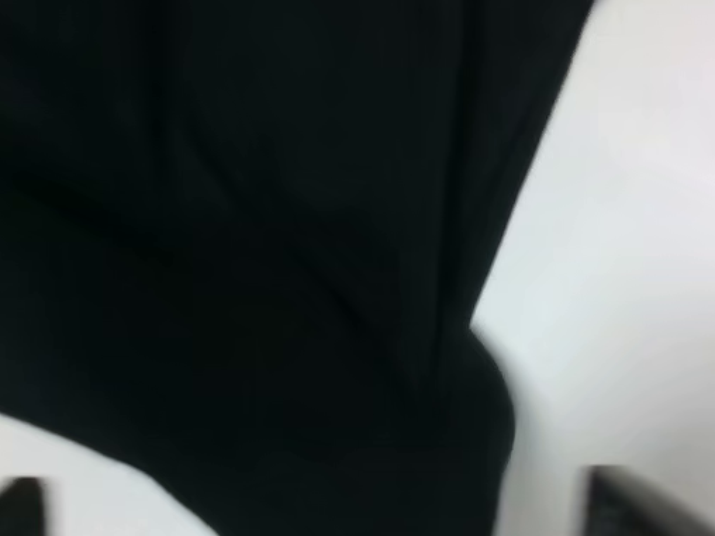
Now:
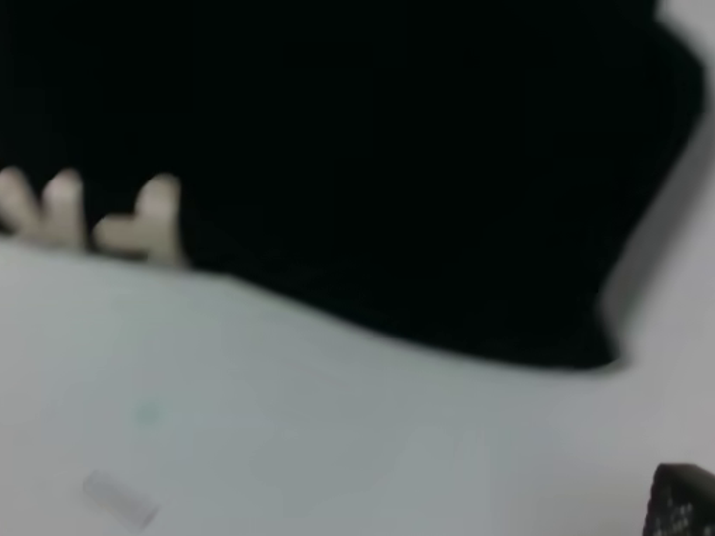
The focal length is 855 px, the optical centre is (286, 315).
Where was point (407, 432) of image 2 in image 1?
out of view
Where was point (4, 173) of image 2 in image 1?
out of view
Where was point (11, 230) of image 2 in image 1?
out of view
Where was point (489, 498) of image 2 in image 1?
out of view
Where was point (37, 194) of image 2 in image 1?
out of view
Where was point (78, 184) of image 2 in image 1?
out of view
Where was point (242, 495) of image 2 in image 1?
out of view
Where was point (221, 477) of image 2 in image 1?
out of view
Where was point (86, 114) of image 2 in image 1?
out of view
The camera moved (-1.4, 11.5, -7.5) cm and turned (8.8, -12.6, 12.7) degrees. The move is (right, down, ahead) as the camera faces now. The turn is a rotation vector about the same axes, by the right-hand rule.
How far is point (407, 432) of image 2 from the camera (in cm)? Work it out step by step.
In image 1: out of view, so can't triangulate
Estimated depth ≈ 33.6 cm
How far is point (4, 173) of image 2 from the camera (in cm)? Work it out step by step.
In image 1: out of view, so can't triangulate
Estimated depth ≈ 32.3 cm
